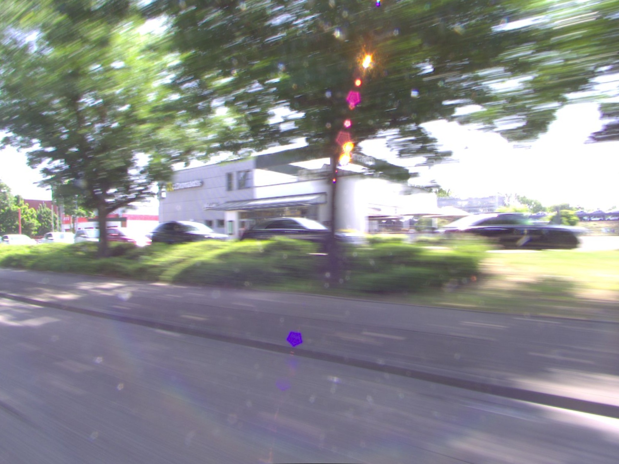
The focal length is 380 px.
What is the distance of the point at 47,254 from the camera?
18146 millimetres

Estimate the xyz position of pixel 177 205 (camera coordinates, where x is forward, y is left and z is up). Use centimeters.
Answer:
(4100, 1408, 275)

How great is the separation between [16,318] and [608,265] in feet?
45.8

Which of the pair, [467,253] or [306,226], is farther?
[306,226]

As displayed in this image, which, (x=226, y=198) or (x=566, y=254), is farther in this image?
(x=226, y=198)

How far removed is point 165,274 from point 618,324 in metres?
11.2

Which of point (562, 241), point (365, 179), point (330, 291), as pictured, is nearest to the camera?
point (330, 291)

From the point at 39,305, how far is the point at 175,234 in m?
8.69

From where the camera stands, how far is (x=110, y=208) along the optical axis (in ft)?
55.3

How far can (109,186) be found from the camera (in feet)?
54.1

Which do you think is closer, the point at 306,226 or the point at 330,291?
the point at 330,291

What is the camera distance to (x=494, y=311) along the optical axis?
21.6 feet

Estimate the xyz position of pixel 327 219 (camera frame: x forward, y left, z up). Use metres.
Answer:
(9.34, -0.46, 0.29)

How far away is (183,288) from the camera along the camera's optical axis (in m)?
10.4

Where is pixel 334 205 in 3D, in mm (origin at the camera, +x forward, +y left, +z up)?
(9261, -626, 633)

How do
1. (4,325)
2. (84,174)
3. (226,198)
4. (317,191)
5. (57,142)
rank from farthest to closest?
(226,198) > (317,191) > (84,174) > (57,142) > (4,325)

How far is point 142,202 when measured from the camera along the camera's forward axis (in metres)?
19.3

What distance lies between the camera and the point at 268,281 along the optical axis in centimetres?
1020

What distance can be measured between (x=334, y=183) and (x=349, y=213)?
19198 millimetres

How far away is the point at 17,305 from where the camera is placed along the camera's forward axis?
9241 mm

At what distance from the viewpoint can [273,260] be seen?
11357 millimetres

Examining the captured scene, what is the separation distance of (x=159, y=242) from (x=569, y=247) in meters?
15.7

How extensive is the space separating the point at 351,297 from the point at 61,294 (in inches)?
301
